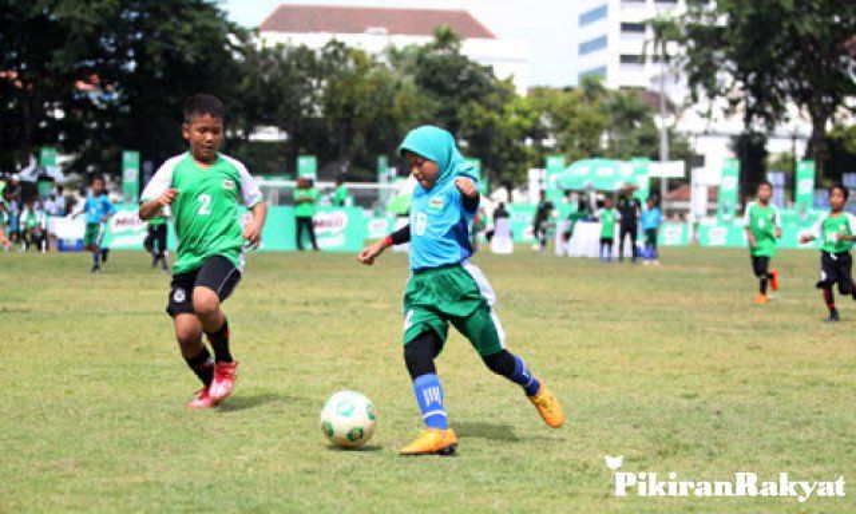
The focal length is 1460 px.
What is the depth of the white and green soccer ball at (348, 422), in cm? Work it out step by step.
Endpoints: (348, 390), (348, 448)
True size ~ 30.8 cm
Size in the image = 448 - 390 = 58 px
Depth = focal length * true size / size in the image = 1460 * 30.8 / 58 = 775.3 cm
